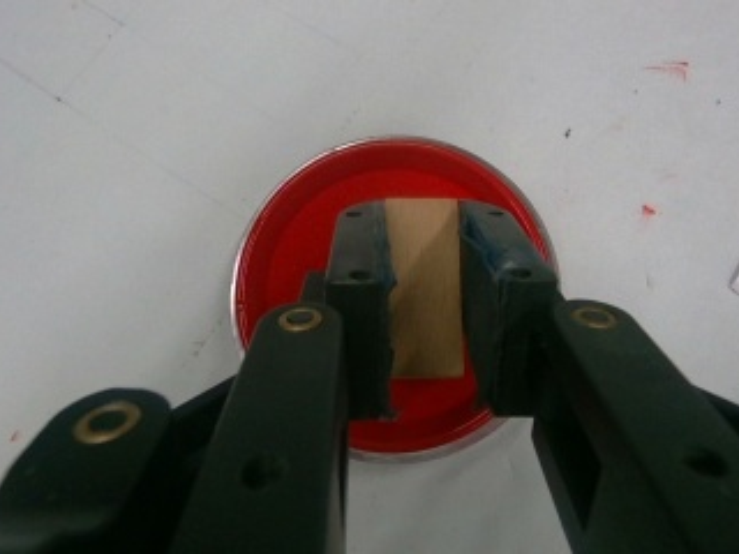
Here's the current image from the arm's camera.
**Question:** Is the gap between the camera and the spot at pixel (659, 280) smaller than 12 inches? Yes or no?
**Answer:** Yes

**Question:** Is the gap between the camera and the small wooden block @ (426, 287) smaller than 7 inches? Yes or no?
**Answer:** Yes

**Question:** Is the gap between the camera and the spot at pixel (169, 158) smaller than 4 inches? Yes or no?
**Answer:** No

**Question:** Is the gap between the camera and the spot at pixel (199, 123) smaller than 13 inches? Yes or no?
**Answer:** Yes

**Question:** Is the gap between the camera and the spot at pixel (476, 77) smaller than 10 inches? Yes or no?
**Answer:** Yes

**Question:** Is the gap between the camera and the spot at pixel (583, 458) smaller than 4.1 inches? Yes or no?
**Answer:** Yes

